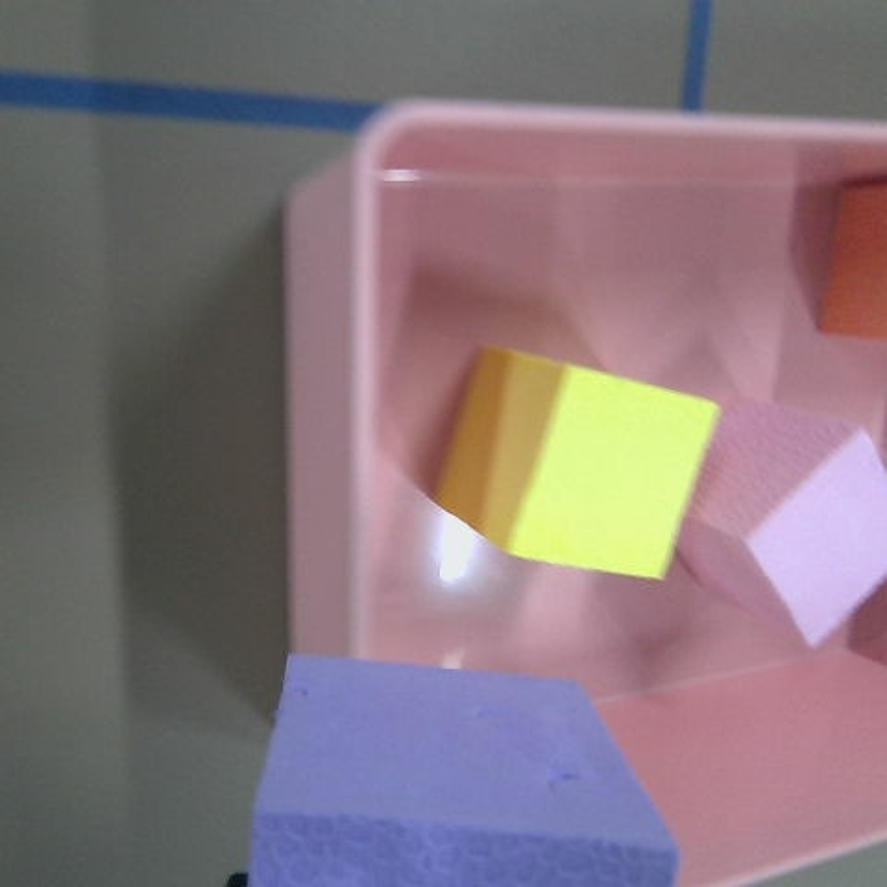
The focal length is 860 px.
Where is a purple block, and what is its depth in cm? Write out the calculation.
Position in the image: (540, 786)
Edges: (265, 770), (629, 770)
Apparent span = 629 - 265 = 364 px
Physical span: about 5.1 cm
Depth = focal length * physical span / apparent span = 860 * 5.1 / 364 = 12.0 cm
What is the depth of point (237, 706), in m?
0.32
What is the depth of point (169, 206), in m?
0.27
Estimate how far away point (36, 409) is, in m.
0.27
